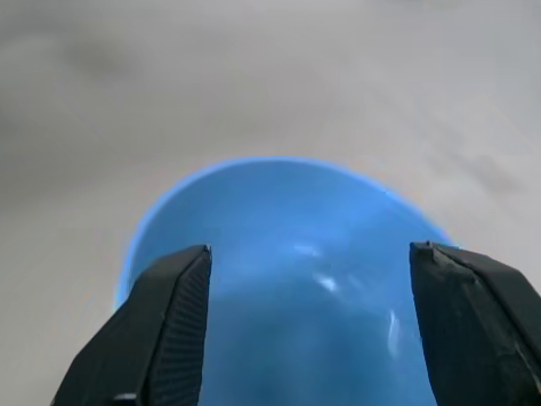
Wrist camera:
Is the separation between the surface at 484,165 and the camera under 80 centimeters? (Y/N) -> Y.
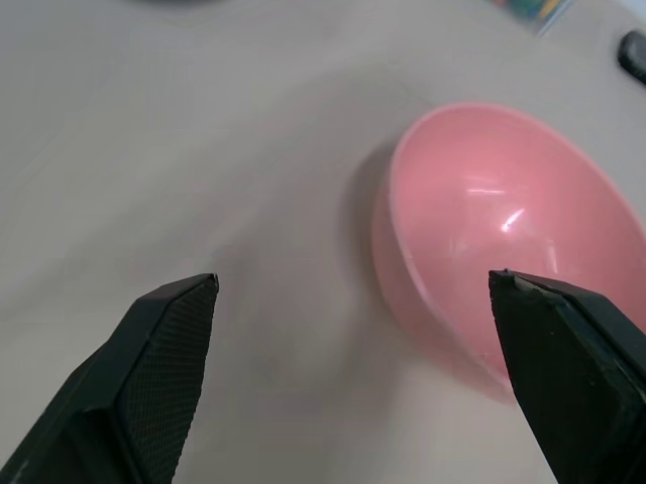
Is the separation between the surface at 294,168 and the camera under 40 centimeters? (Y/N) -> Y.
